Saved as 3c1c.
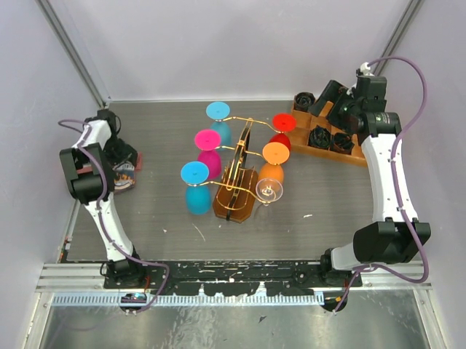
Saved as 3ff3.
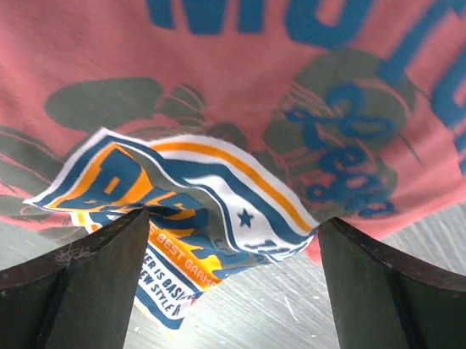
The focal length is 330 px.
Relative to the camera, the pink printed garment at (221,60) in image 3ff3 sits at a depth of 9 cm.
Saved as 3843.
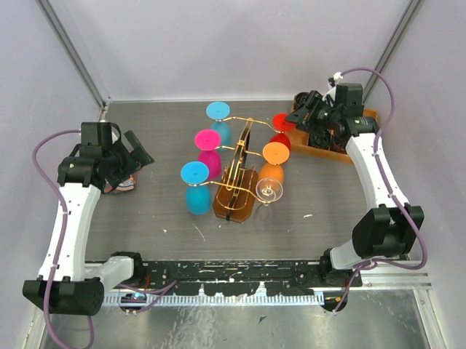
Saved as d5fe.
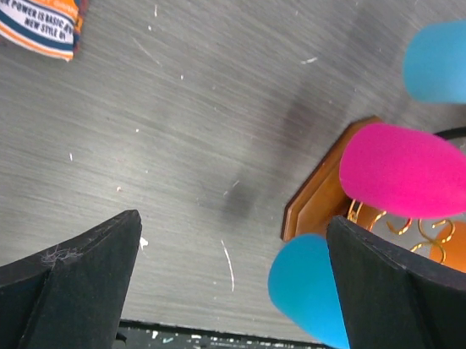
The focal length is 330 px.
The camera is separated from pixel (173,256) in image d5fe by 40 cm.
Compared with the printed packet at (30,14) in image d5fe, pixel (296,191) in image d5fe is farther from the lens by 17 cm.
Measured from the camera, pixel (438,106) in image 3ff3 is 10 cm away.
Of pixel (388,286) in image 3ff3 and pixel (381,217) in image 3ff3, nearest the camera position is pixel (388,286) in image 3ff3.
